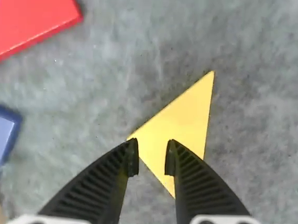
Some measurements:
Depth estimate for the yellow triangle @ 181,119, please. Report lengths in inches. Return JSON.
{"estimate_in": 6.1}
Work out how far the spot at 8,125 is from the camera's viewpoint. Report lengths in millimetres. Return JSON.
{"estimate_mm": 155}
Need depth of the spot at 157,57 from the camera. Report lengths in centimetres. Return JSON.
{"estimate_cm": 15.1}
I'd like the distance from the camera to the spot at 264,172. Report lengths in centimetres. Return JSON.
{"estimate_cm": 16.1}
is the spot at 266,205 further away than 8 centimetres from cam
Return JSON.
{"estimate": true}
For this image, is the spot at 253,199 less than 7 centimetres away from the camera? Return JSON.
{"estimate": false}
